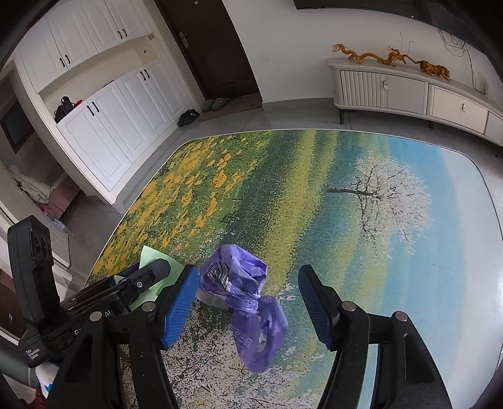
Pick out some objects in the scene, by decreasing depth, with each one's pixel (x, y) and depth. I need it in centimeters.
gray slipper: [207, 107]; 199.6 cm
black bag: [189, 116]; 194.3 cm
gray slipper: [219, 102]; 186.2 cm
white cabinet: [163, 84]; 164.0 cm
white cabinet: [134, 85]; 134.7 cm
white cabinet: [109, 104]; 117.3 cm
purple plastic bag: [233, 274]; 12.0 cm
purple plastic bag: [258, 337]; 10.5 cm

